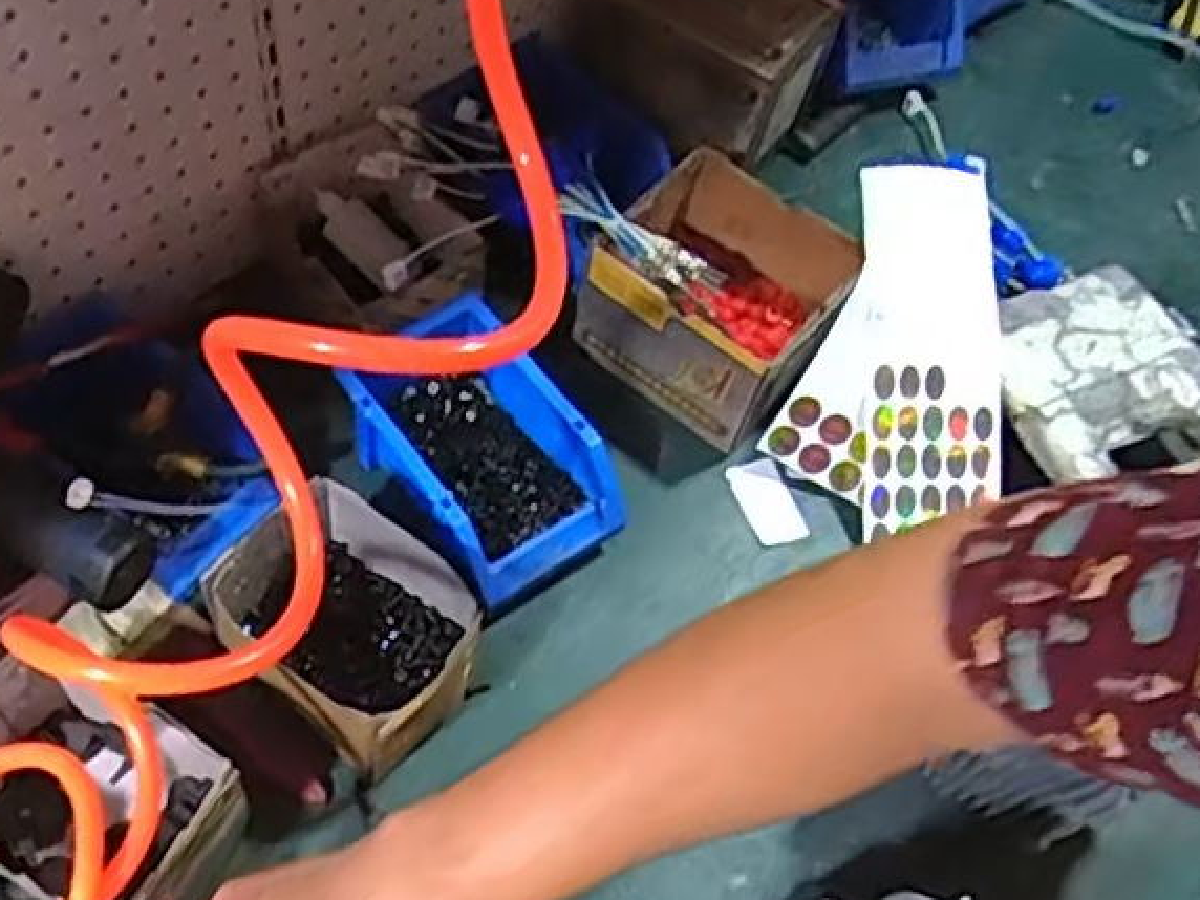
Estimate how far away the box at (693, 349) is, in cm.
83.1
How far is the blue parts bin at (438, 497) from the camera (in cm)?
77.4
